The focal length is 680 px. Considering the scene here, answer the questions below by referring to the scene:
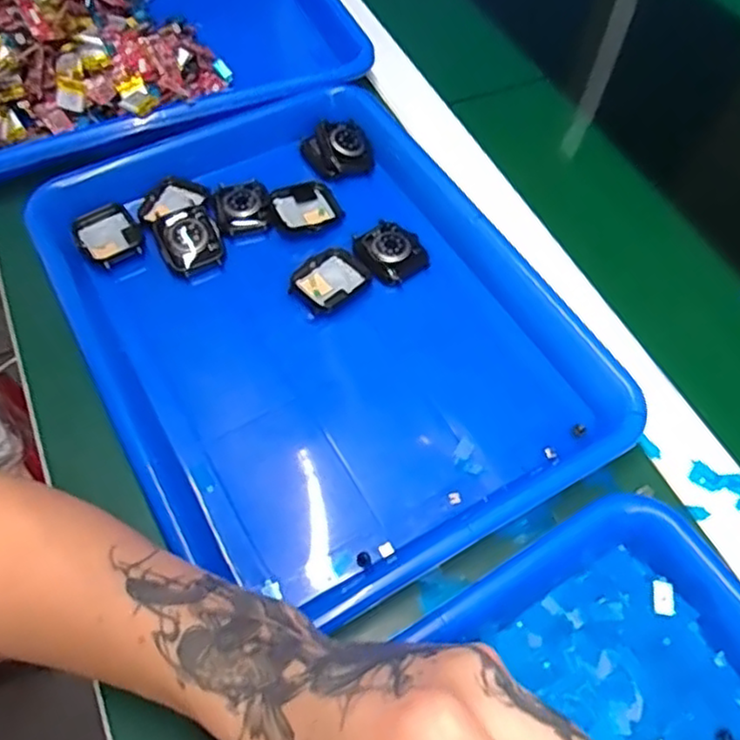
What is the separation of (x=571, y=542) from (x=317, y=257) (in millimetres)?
225

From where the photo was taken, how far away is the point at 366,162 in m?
0.472

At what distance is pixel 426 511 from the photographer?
35.2 cm

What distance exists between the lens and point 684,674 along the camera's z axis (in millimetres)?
311

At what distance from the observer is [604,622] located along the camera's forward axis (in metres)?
0.323

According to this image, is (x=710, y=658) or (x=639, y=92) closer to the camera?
(x=710, y=658)

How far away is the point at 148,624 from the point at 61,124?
382 mm

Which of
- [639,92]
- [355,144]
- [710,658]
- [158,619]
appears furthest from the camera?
[639,92]

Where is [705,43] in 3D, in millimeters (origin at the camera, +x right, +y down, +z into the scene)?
(443, -432, 898)

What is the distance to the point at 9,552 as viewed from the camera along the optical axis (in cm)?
28.1

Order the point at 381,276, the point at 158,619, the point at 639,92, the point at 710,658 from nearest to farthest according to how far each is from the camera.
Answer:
the point at 158,619
the point at 710,658
the point at 381,276
the point at 639,92

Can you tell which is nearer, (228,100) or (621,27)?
(228,100)

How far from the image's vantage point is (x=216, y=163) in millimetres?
472

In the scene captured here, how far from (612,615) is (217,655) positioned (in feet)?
0.627

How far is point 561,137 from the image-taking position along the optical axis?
103.0 centimetres

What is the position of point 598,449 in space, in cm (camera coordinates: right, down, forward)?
(11.6, 4.0, 34.6)

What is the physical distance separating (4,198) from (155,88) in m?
0.133

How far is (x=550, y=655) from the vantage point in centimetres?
31.5

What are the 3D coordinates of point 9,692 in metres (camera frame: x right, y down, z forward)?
(-0.516, 0.461, 0.974)

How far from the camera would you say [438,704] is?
0.600 ft

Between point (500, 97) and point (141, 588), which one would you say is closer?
point (141, 588)

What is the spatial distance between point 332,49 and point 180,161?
23.4cm
